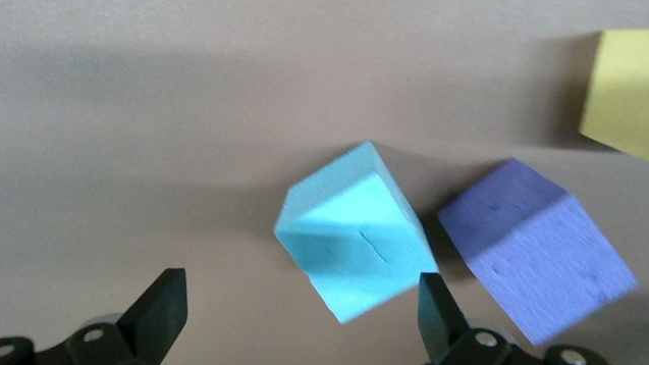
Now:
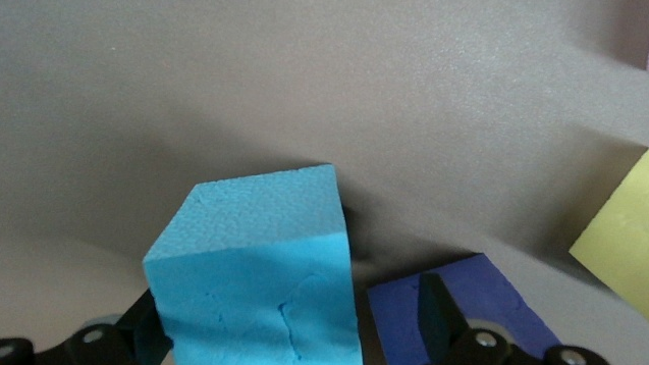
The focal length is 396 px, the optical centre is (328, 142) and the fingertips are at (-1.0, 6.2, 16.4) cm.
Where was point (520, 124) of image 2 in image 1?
[493, 59]
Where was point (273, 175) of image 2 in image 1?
[333, 162]
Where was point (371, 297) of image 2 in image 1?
[439, 217]
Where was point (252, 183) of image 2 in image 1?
[321, 172]
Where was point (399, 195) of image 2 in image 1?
[430, 142]
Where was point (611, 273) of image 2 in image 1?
[618, 138]
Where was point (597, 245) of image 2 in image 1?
[593, 119]
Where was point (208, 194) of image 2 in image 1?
[297, 189]
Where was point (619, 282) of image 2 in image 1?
[627, 143]
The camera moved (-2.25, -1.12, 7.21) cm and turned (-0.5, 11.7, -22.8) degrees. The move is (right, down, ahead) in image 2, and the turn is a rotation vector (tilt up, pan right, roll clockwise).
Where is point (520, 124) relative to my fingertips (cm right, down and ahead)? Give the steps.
Same point in image 1: (493, 59)
Lens distortion: small
Without the rotation = (493, 59) rotated by (0.5, -11.7, 22.8) degrees = (425, 112)
Shift in x = 425 - 520 = -95 px
Pixels from centre = 425 - 328 = 97 px
Depth = (focal length * move right - pixels from centre * move ahead) / shift = (396 * (-2.25) - 97 * 7.21) / (-95) = (-891 - 699.37) / (-95) = -1590.37 / (-95) = 16.7 cm
Right of the camera = (x - centre x) * depth / focal length = (520 - 328) * 16.7 / 396 = 8.1 cm
Down from the camera = (y - centre y) * depth / focal length = (124 - 142) * 16.7 / 396 = -0.8 cm
Offset = (right, down, depth) - fingertips = (8.1, -0.8, 16.7) - (-1.0, 6.2, 16.4) = (9.1, -7.0, 0.3) cm
Would closing now pinch that exact spot? no
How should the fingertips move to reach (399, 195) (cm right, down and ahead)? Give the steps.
Same point in image 1: (430, 142)
Lens distortion: small
Without the rotation = (430, 142) rotated by (0.5, -11.7, 22.8) degrees = (342, 161)
Shift in x = 342 - 399 = -57 px
Pixels from centre = 342 - 328 = 14 px
Depth = (focal length * move right - pixels from centre * move ahead) / shift = (396 * (-2.25) - 14 * 7.21) / (-57) = (-891 - 100.94) / (-57) = -991.94 / (-57) = 17.4 cm
Right of the camera = (x - centre x) * depth / focal length = (399 - 328) * 17.4 / 396 = 3.1 cm
Down from the camera = (y - centre y) * depth / focal length = (195 - 142) * 17.4 / 396 = 2.3 cm
Offset = (right, down, depth) - fingertips = (3.1, 2.3, 17.4) - (-1.0, 6.2, 16.4) = (4.1, -3.9, 1.0) cm
Would closing now pinch that exact spot? no
